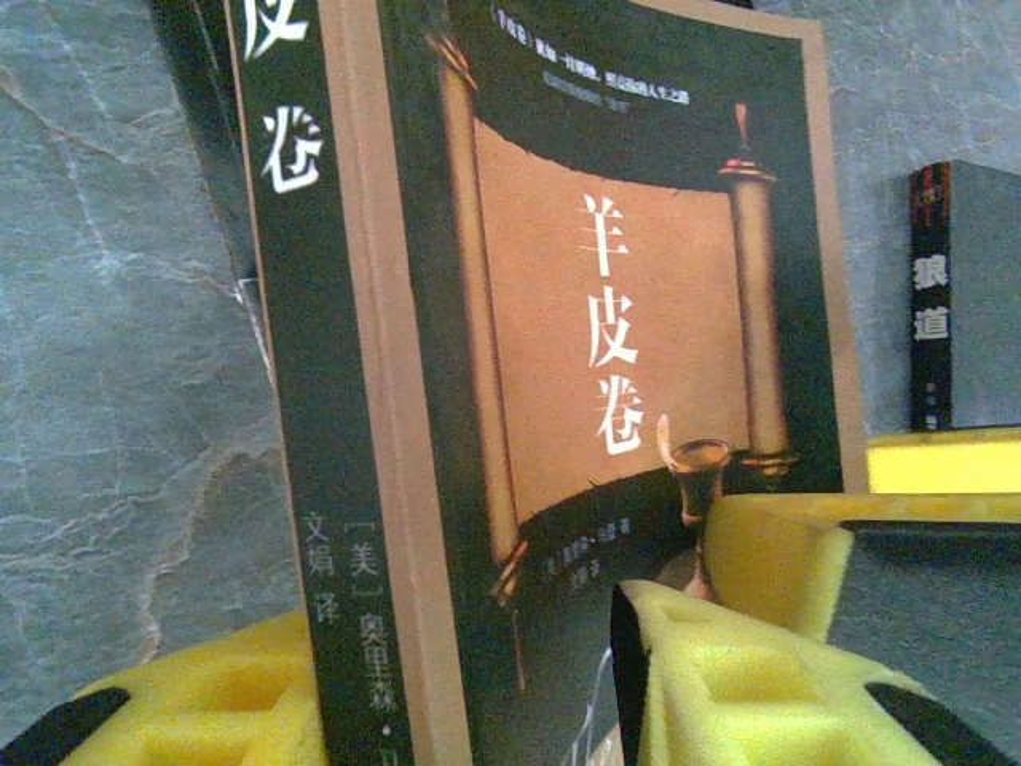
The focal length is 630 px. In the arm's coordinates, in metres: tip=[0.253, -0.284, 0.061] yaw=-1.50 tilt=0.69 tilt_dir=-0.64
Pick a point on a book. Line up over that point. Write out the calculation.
Book: at (622, 321)
Where the gripper would land: (510, 616)
Offset right in the image ~ 0.033 m
Offset up in the image ~ 0.049 m
Image right, in the arm's axes = (cos(yaw), sin(yaw)) = (cos(-1.50), sin(-1.50)) = (0.071, -0.997)
Image up, in the arm's axes = (-sin(yaw), cos(yaw)) = (0.997, 0.071)
Move = offset right * image right + offset up * image up = 0.033 * (0.071, -0.997) + 0.049 * (0.997, 0.071) = (0.051, -0.029) m
New position = tip + move = (0.253, -0.284) + (0.051, -0.029) = (0.304, -0.313) m
Length of the move = sqrt(0.051**2 + (-0.029)**2) = 0.059 m
Lined up to begin with (within 0.02 m)? 0.059 >= 0.02, so no
